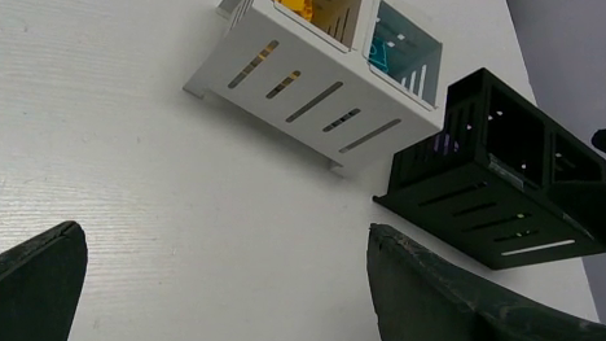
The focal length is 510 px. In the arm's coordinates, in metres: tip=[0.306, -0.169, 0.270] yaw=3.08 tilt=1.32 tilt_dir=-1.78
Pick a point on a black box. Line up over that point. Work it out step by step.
Black box: at (469, 184)
Where the gripper would land: (56, 323)
Error right in the picture: about 0.320 m
Error up in the picture: about 0.129 m
Picture right, in the arm's axes = (cos(yaw), sin(yaw)) = (cos(3.08), sin(3.08)) = (-0.998, 0.062)
Picture up, in the arm's axes = (-sin(yaw), cos(yaw)) = (-0.062, -0.998)
Move = error right * picture right + error up * picture up = 0.320 * (-0.998, 0.062) + 0.129 * (-0.062, -0.998) = (-0.327, -0.109) m
Target = tip + move = (0.306, -0.169) + (-0.327, -0.109) = (-0.021, -0.278) m
Distance to move = sqrt((-0.327)^2 + (-0.109)^2) = 0.345 m
Already lined up (within 0.02 m)? 0.345 >= 0.02, so no
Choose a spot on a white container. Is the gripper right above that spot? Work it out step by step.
White container: at (302, 74)
Where the gripper would land: (56, 323)
Error right in the picture: about 0.143 m
Error up in the picture: about 0.190 m
Picture right, in the arm's axes = (cos(yaw), sin(yaw)) = (cos(3.08), sin(3.08)) = (-0.998, 0.062)
Picture up, in the arm's axes = (-sin(yaw), cos(yaw)) = (-0.062, -0.998)
Move = error right * picture right + error up * picture up = 0.143 * (-0.998, 0.062) + 0.190 * (-0.062, -0.998) = (-0.154, -0.181) m
Target = tip + move = (0.306, -0.169) + (-0.154, -0.181) = (0.152, -0.350) m
Distance to move = sqrt((-0.154)^2 + (-0.181)^2) = 0.238 m
Lined up (within 0.02 m)? 0.238 >= 0.02, so no
